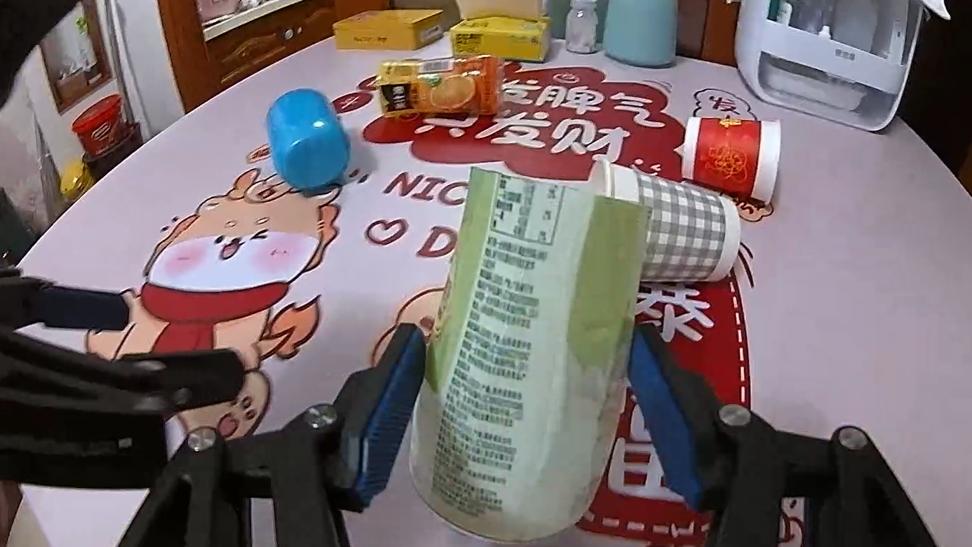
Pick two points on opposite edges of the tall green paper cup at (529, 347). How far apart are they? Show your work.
Physical size ≈ 5.2 cm
Edge pixels: (436, 326), (626, 369)
Apparent size = √((626 − 436)² + (369 − 326)²) = 195 px
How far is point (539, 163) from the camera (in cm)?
36.3
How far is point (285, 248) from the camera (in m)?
0.27
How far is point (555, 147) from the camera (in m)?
0.39
